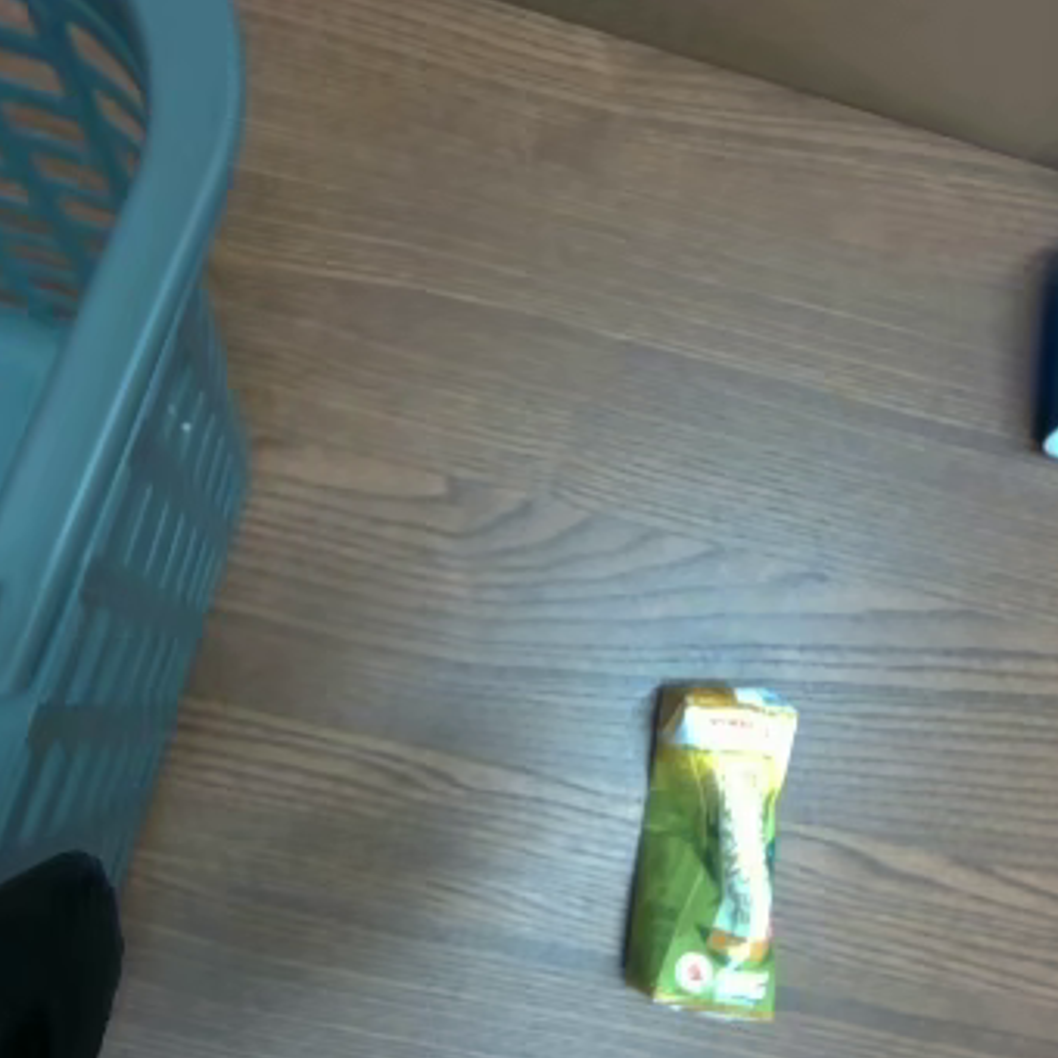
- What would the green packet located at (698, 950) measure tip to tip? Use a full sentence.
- Measured end to end, the green packet located at (698, 950) is approximately 5.1 inches.
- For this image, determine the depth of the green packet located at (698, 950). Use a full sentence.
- From the viewpoint of this photo, the green packet located at (698, 950) is 16.3 inches away.
